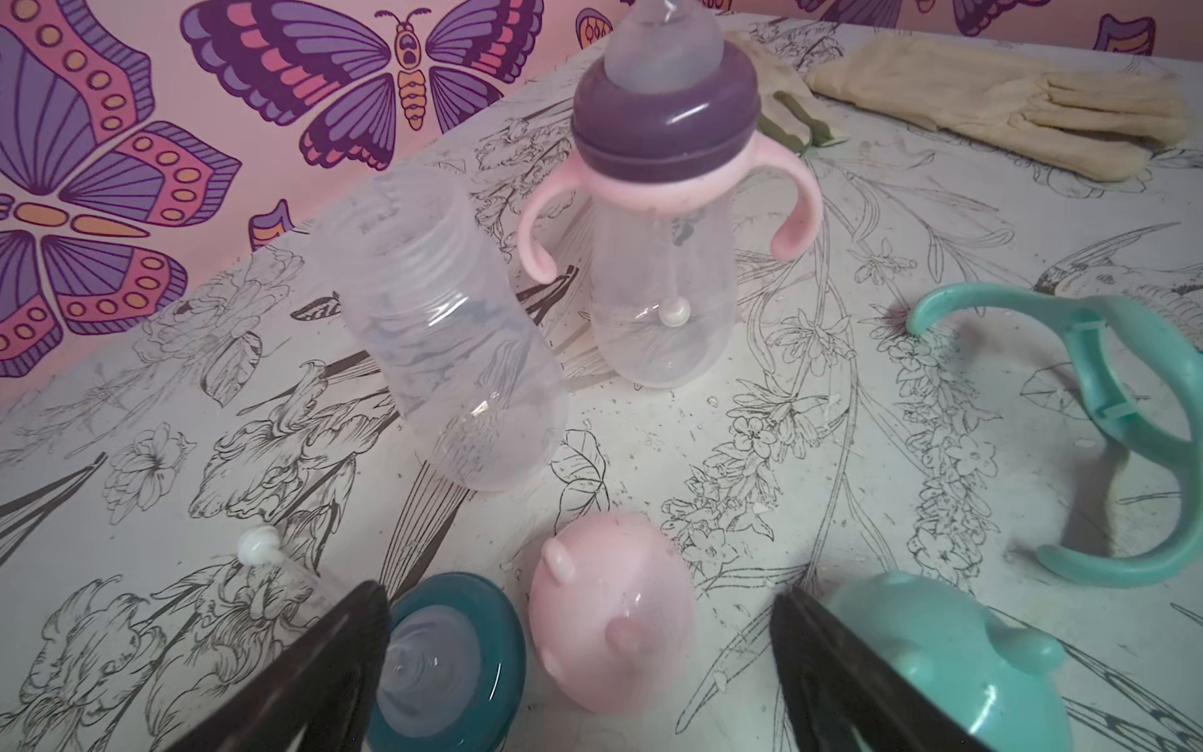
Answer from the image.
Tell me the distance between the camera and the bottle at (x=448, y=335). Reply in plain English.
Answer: 13.8cm, roughly.
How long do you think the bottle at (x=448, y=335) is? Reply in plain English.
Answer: My estimate is 13.7cm.
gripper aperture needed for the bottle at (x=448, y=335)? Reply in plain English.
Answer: Best guess: 5.3cm.
